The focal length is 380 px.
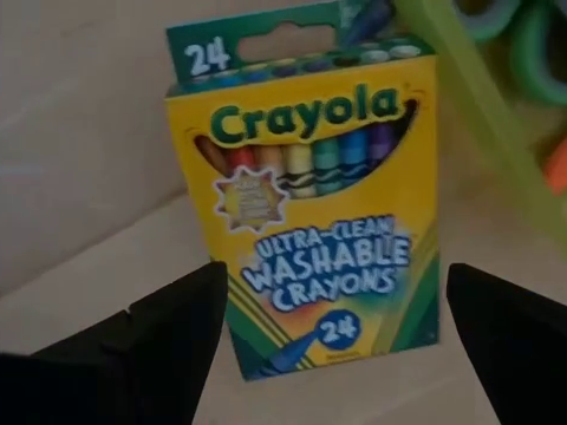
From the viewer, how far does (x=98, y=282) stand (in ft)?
0.469

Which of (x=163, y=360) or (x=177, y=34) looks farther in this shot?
(x=177, y=34)

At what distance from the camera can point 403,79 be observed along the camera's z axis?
9.8 centimetres

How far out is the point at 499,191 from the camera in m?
0.143

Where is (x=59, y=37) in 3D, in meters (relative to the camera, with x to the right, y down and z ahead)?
(-0.064, -0.051, 0.114)

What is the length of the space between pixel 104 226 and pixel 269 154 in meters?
0.069

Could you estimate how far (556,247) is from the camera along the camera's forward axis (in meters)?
0.156

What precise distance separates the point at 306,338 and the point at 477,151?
91mm

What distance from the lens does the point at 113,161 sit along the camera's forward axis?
12.8 cm

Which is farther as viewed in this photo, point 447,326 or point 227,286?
point 447,326

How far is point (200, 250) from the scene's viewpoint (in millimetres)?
142

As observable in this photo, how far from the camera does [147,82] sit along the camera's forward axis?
12.0cm

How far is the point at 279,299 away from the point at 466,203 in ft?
0.266

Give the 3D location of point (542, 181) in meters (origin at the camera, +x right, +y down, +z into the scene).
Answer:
(0.098, -0.012, 0.138)

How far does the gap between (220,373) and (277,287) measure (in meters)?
0.068

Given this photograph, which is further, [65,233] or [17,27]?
[65,233]

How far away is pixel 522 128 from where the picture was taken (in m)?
0.131

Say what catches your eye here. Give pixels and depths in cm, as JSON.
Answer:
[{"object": "crayon box", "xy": [307, 182], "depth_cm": 10.8}, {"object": "green-handled scissors", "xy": [523, 41], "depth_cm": 11.2}]
